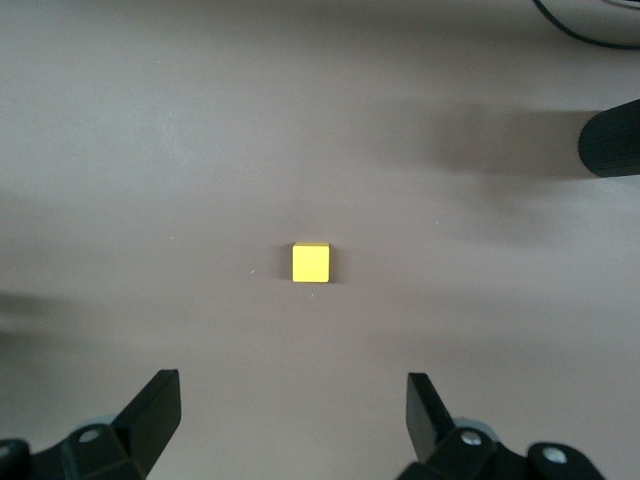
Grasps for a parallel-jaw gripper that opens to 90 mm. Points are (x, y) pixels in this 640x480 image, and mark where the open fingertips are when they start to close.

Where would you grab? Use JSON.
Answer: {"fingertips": [[288, 260], [335, 260]]}

